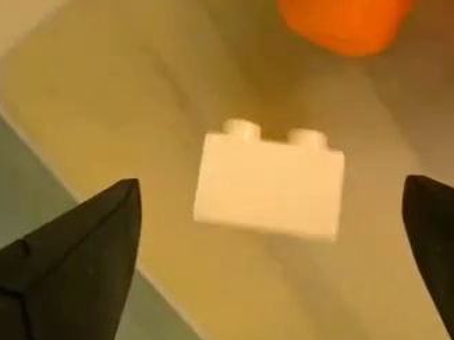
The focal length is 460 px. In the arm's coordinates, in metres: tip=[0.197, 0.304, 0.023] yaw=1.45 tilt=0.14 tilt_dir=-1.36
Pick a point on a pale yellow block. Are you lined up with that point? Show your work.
Pale yellow block: at (268, 179)
Spot straight below the gripper: (284, 203)
Offset right in the image ≈ -0.004 m
Offset up in the image ≈ 0.011 m
Image right, in the arm's axes = (cos(yaw), sin(yaw)) = (cos(1.45), sin(1.45)) = (0.121, 0.993)
Image up, in the arm's axes = (-sin(yaw), cos(yaw)) = (-0.993, 0.121)
Move = offset right × image right + offset up × image up = -0.004 × (0.121, 0.993) + 0.011 × (-0.993, 0.121) = (-0.011, -0.003) m
Target = tip + move = (0.197, 0.304) + (-0.011, -0.003) = (0.186, 0.301) m
Length of the move = √((-0.011)² + (-0.003)²) = 0.011 m
Lined up (within 0.02 m)? 0.011 < 0.02, so yes
